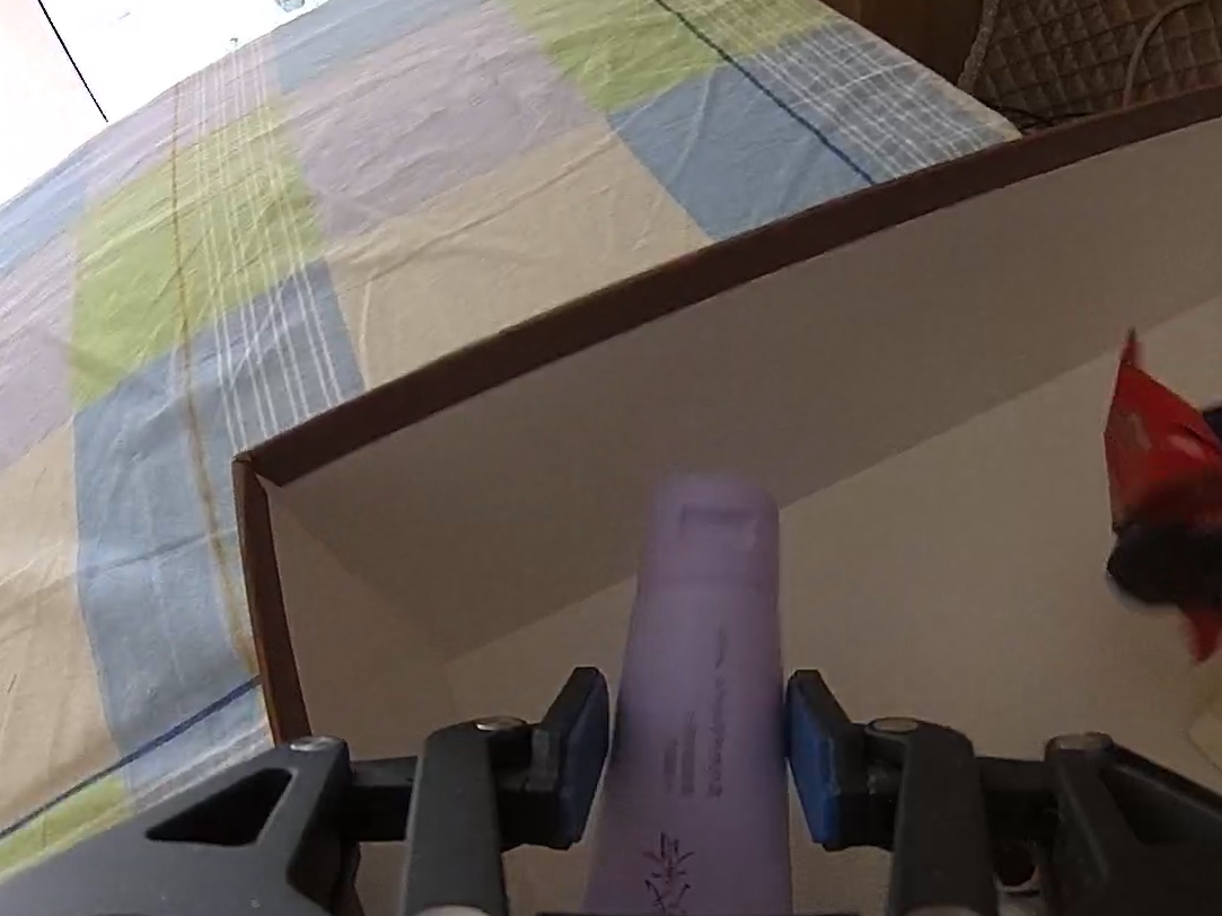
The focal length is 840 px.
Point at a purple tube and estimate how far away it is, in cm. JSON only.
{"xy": [693, 836], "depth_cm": 12.0}
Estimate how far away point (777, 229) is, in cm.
16.1
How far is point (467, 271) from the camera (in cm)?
32.3
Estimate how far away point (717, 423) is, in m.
0.20
